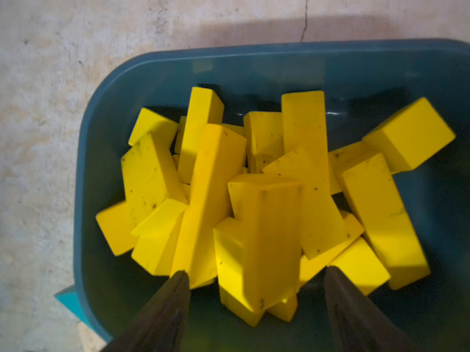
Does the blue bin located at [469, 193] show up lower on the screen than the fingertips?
no
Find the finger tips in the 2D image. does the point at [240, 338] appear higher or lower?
lower
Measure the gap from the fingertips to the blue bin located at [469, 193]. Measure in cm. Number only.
14.0
